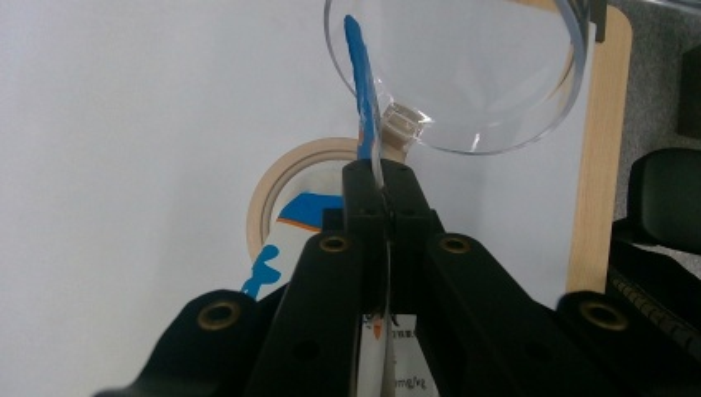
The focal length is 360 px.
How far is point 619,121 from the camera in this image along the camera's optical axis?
29.3 centimetres

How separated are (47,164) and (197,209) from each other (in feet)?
0.341

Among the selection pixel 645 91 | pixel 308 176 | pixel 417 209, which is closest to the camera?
pixel 417 209

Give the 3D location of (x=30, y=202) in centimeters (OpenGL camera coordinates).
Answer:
(-21.0, -0.2, -23.3)

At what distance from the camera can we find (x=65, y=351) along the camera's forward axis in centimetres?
22.2

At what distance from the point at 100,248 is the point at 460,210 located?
0.803ft

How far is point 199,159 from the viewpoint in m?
0.247

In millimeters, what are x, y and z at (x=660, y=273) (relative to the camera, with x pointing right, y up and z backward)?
(357, -86, -410)

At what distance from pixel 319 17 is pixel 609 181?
257 mm

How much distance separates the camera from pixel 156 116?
0.248 meters

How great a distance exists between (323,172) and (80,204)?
7.19 inches

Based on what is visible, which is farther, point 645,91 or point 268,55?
point 645,91

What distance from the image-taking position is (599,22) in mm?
305

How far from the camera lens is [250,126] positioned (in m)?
0.253

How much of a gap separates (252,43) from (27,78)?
154 mm

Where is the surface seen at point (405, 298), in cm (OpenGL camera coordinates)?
(1.3, -2.4, -8.7)

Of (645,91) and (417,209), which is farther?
(645,91)

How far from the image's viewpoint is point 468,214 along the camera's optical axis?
0.843 ft

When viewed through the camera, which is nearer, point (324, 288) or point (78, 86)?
point (324, 288)

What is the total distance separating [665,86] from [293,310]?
4.597 ft

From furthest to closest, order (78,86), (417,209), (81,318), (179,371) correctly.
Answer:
(78,86) > (81,318) > (417,209) > (179,371)

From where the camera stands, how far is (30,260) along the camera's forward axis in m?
0.228

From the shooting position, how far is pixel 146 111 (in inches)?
9.78
